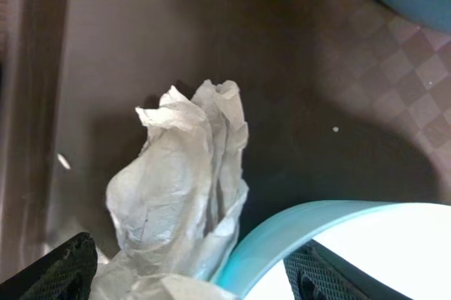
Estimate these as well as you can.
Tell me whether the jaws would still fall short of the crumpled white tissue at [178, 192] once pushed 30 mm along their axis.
no
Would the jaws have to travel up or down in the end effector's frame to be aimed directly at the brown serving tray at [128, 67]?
The gripper should go up.
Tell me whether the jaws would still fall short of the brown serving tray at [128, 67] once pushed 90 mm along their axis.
no
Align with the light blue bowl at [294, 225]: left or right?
Right!
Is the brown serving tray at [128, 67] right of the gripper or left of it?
Should be left.
